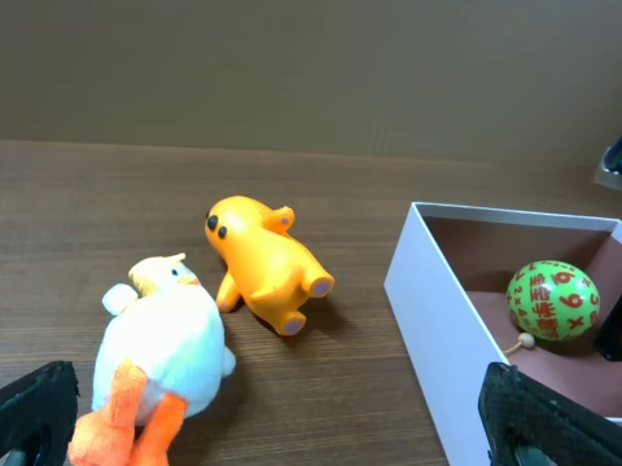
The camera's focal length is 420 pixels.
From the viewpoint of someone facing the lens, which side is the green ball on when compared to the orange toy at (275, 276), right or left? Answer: Left
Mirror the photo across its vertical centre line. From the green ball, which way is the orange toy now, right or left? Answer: Right
